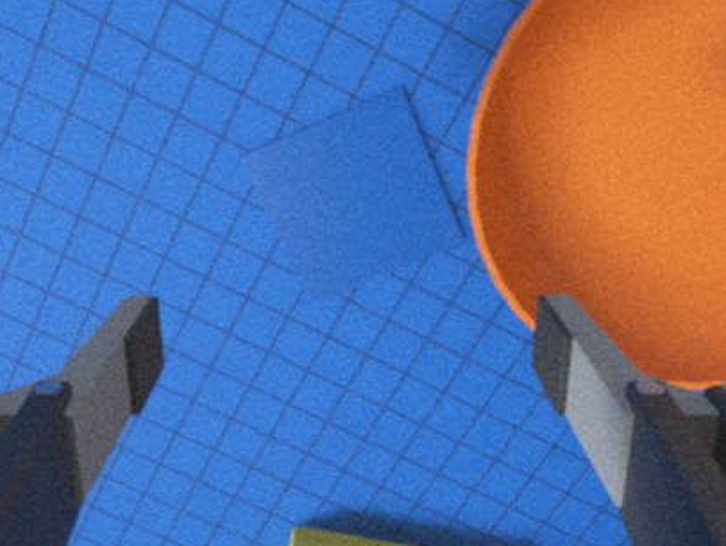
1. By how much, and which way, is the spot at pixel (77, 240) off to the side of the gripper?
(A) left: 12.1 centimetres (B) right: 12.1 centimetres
A
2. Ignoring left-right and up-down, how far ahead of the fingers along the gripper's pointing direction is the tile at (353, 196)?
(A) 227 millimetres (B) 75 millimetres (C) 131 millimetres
C
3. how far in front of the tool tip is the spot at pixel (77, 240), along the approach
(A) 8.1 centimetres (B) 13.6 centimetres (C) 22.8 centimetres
B
